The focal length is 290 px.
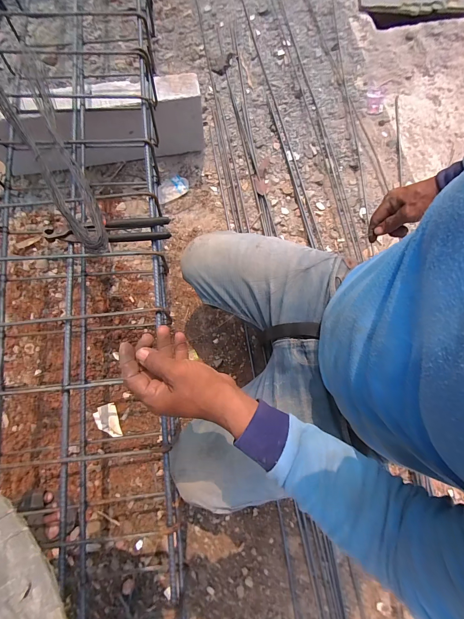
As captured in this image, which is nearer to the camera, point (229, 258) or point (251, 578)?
point (229, 258)

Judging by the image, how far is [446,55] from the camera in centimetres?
102.0

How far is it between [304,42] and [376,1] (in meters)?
0.31

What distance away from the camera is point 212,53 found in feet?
3.36

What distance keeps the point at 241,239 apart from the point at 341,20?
111.8 cm

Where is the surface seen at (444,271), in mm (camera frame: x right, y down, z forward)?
(153, -27, 207)

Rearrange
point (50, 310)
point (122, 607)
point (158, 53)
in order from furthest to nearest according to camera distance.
point (158, 53)
point (50, 310)
point (122, 607)

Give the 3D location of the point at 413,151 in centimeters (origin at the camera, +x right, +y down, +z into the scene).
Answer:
(57.8, -50.5, 91.8)

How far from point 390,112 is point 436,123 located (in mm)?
152

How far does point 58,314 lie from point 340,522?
784 mm

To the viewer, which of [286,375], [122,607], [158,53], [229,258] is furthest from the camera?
[158,53]

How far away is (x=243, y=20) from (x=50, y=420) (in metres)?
1.46

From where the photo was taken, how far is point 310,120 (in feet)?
3.09

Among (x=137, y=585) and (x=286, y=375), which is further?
(x=137, y=585)

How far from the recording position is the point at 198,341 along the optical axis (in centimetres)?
76.6

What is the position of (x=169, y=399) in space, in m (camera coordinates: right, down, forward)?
(-0.065, 0.094, 0.300)

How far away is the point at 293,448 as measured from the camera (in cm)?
28.6

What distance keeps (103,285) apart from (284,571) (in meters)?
0.83

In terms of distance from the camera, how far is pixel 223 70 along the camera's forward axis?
1004mm

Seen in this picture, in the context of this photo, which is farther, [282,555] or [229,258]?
[282,555]

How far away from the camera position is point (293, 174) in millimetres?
901

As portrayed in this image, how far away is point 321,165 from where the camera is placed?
0.91m

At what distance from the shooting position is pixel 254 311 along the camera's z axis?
21.43 inches
